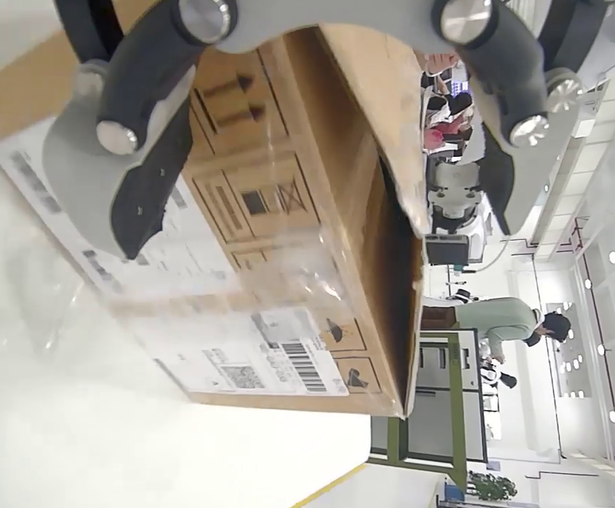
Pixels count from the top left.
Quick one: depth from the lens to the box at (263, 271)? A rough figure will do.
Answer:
163 mm
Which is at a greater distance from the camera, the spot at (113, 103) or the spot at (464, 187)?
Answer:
The spot at (464, 187)
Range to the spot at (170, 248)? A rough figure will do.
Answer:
169 mm
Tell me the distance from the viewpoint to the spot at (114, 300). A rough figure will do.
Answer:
203 mm
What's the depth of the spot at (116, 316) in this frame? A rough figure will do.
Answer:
212 mm
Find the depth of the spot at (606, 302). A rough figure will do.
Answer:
5532 mm
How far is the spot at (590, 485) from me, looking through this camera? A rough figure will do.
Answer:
5099 mm
